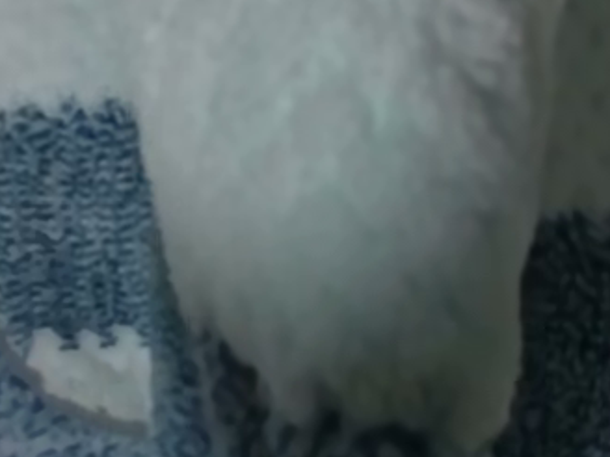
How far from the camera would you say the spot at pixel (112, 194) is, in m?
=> Roughly 0.213 m.
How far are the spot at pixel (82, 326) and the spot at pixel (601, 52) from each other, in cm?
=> Around 10.8 cm, point to point.
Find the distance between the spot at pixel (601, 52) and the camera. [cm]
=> It's 18.1 cm away.
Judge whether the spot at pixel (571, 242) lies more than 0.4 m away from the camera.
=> no
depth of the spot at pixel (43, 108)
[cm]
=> Depth: 21.2 cm.
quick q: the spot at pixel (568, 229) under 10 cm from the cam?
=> no
